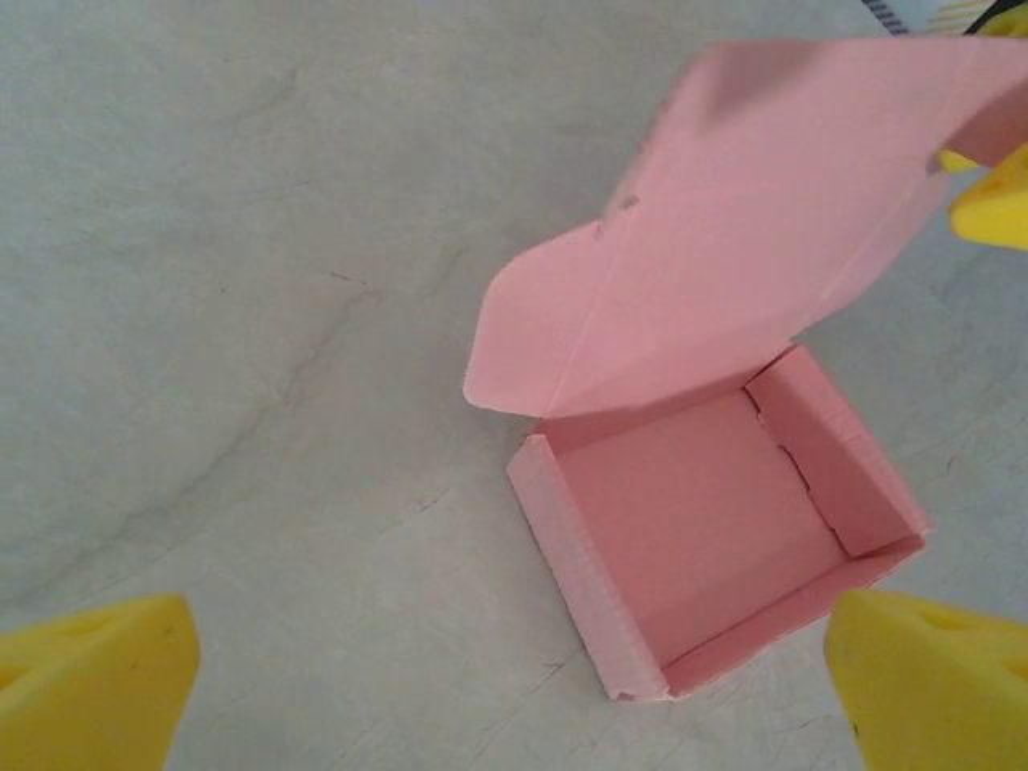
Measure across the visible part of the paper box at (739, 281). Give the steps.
Physical span: about 20.7 cm
Endpoints: (635, 699), (800, 41)
Apparent span = sqrt((800 - 635)^2 + (699 - 41)^2) = 678 px
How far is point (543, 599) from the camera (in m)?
0.25
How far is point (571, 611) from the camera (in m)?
0.25
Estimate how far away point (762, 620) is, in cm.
26.6
